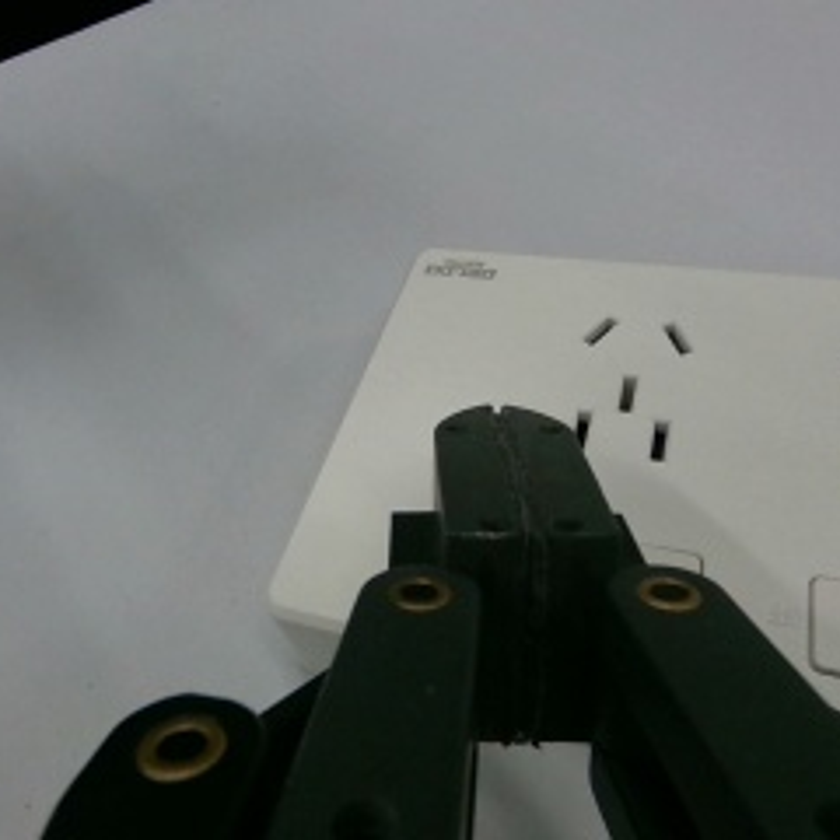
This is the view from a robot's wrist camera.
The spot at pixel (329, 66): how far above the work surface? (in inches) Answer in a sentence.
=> Its height is 0 in.
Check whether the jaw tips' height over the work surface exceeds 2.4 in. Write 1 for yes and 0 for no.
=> 0.
